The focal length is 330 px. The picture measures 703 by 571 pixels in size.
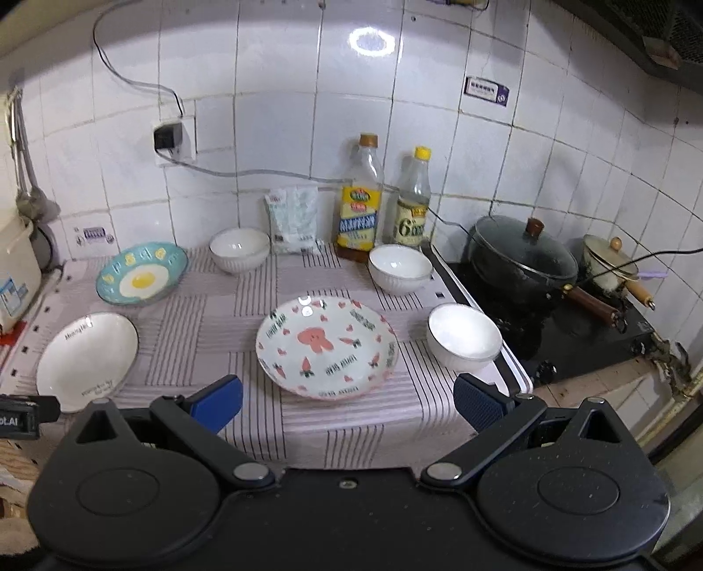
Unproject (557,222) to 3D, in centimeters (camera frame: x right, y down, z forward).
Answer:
(62.4, -23.5, 81.5)

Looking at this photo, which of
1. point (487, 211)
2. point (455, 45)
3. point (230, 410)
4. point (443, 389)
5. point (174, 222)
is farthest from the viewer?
point (487, 211)

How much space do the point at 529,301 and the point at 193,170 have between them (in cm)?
71.0

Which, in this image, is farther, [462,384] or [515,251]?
[515,251]

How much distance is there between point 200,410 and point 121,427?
3.3 cm

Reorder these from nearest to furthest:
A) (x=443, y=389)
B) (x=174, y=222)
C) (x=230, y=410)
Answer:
(x=230, y=410) < (x=443, y=389) < (x=174, y=222)

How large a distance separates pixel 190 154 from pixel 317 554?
666mm

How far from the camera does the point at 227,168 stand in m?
0.58

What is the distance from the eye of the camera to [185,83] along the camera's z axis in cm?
44.7

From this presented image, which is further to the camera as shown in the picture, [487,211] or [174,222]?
[487,211]

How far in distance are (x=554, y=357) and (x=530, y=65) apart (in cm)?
66.6

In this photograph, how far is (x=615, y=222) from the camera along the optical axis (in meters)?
0.86

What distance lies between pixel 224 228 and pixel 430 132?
1.587 feet

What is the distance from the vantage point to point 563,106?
58.3 centimetres

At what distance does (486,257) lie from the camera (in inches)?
24.20

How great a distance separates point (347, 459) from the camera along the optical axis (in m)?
0.43

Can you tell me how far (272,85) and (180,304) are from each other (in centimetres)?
43.0

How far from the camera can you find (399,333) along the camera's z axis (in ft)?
1.72

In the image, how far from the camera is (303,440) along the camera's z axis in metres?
0.38

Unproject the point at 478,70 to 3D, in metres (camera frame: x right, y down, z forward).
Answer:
(0.274, -0.484, 0.524)

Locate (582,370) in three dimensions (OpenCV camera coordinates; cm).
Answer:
(55.6, 16.6, 61.9)

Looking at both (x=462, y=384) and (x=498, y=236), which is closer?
(x=462, y=384)

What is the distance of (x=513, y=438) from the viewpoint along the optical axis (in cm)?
6.5
